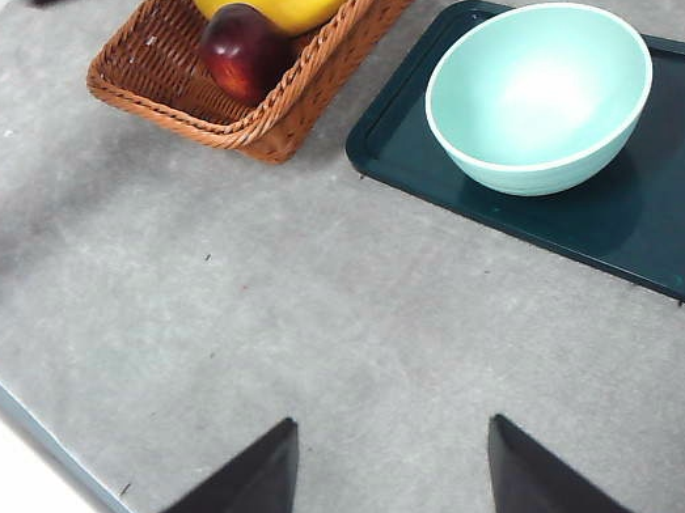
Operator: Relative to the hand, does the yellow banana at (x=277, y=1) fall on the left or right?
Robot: left
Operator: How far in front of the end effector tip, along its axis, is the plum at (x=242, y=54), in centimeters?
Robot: 33.4
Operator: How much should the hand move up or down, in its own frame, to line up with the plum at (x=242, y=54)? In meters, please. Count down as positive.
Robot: -0.079
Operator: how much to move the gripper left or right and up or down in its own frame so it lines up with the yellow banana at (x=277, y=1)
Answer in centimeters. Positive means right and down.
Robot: [-8.5, -11.6]
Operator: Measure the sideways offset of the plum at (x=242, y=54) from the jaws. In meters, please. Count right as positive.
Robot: -0.101
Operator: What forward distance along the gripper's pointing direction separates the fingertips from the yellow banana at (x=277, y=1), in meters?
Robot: 0.390
